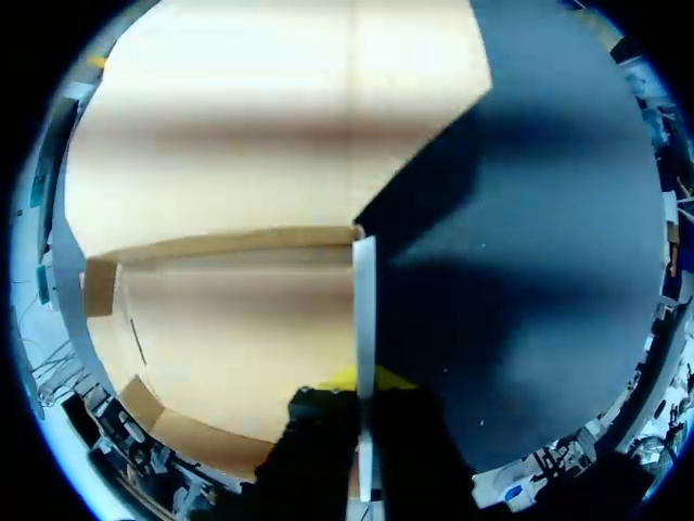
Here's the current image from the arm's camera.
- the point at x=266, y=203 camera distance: 0.096 metres
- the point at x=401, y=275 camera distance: 0.101 metres
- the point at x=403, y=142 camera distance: 0.088 metres
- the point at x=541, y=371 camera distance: 0.111 metres
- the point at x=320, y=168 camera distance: 0.094 metres
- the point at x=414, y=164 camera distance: 0.091 metres
